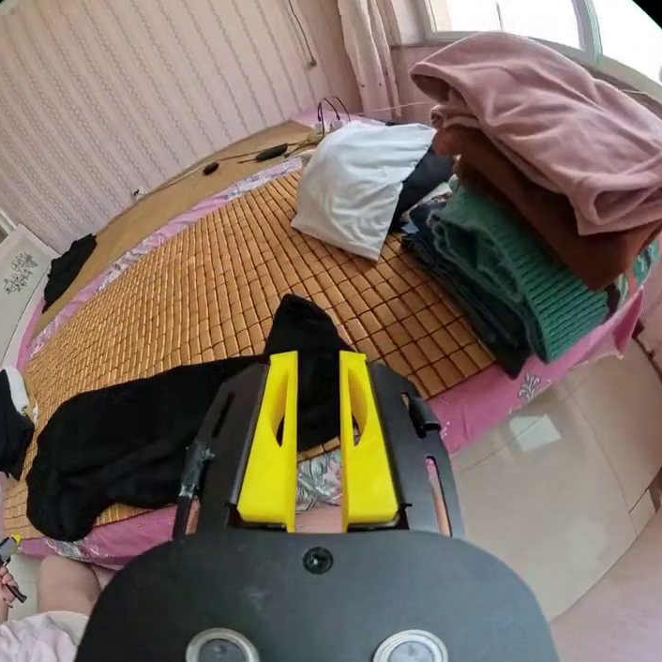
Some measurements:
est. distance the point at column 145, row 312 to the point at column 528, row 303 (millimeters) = 740
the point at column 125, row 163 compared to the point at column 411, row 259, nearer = point at column 411, row 259
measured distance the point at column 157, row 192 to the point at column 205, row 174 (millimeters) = 476
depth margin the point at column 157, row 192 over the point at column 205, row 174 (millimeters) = 178
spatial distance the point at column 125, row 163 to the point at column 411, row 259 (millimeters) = 1922
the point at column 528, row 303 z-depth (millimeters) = 215
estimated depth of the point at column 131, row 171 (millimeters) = 1254
